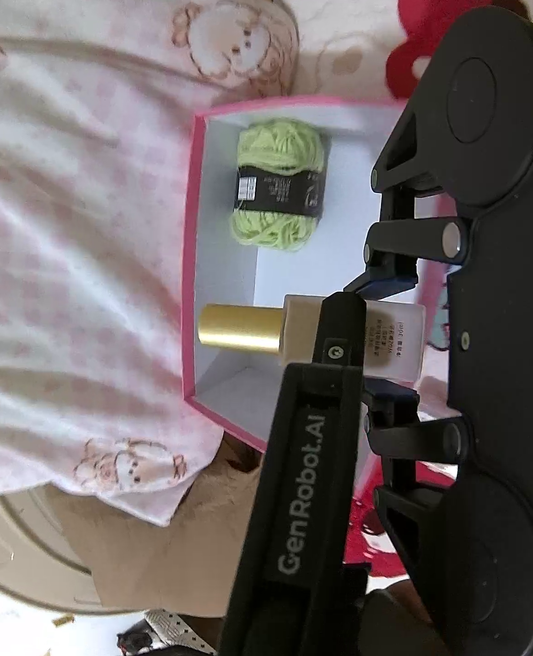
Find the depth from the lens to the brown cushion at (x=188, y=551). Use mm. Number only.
464
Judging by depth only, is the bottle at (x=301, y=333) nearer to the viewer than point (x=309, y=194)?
Yes.
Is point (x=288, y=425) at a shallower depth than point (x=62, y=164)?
Yes.
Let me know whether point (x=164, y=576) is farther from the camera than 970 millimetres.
No.
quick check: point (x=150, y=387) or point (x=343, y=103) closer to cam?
point (x=343, y=103)
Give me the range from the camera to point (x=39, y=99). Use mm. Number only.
179
